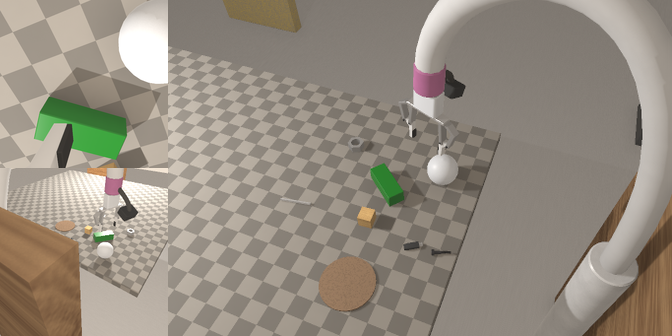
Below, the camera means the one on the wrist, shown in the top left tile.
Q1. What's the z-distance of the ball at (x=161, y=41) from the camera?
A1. Along the camera's viewing axis, the ball at (x=161, y=41) is 0.134m out.

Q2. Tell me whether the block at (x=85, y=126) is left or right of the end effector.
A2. For alignment with the block at (x=85, y=126), the direction of travel is left.

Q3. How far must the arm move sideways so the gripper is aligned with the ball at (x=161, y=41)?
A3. Seen from the wrist camera, the ball at (x=161, y=41) is offset from the fingertips by 0.019m to the right.

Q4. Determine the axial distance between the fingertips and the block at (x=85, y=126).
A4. The along-axis distance from the fingertips to the block at (x=85, y=126) works out to 0.084m.

